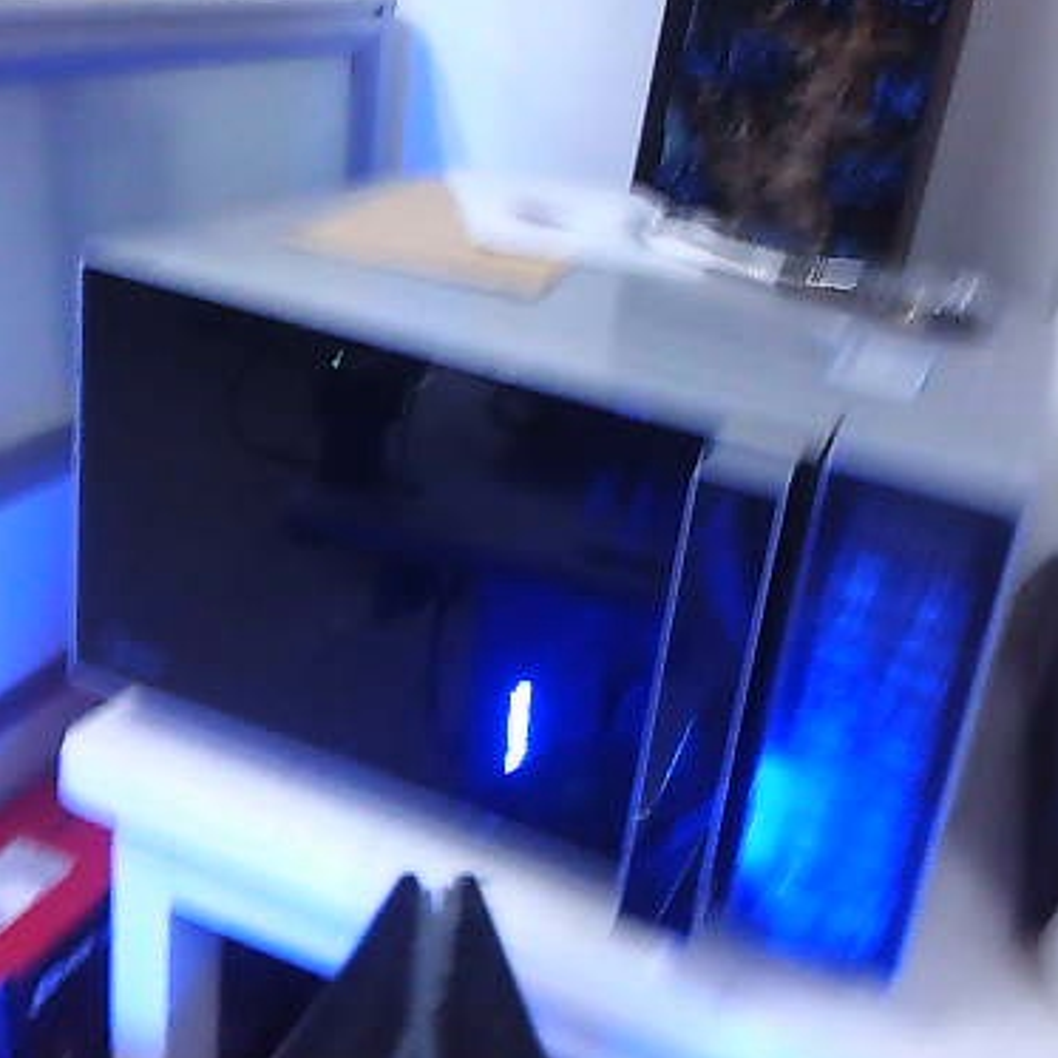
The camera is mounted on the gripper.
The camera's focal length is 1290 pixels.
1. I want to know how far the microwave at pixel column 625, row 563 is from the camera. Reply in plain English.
Along the camera's viewing axis, the microwave at pixel column 625, row 563 is 571 mm out.
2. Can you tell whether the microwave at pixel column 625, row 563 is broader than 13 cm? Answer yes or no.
yes
